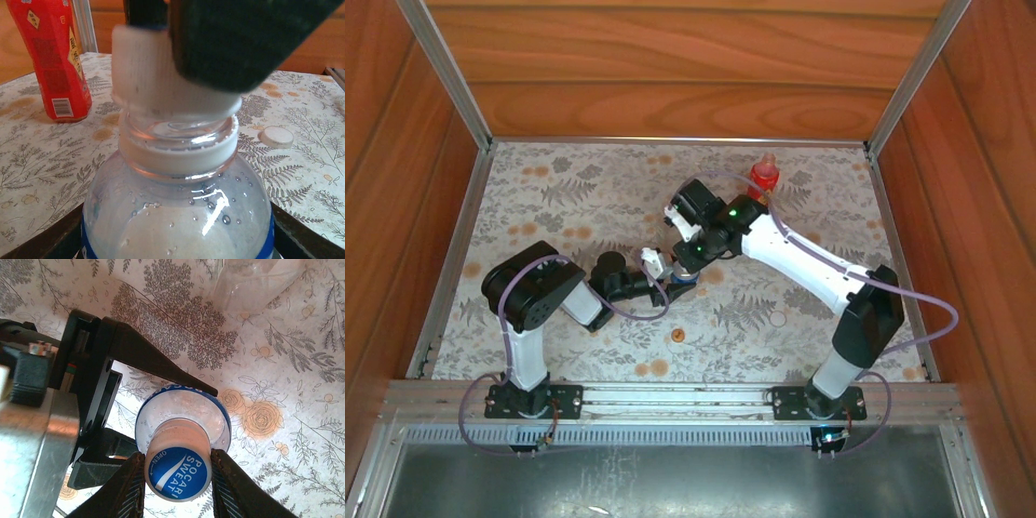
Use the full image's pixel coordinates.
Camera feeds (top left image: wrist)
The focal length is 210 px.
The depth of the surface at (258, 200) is 0.077 m.
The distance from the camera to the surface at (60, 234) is 0.067 m.
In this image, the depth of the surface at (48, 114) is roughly 0.317 m.
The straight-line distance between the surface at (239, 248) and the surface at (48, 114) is 0.333 m.
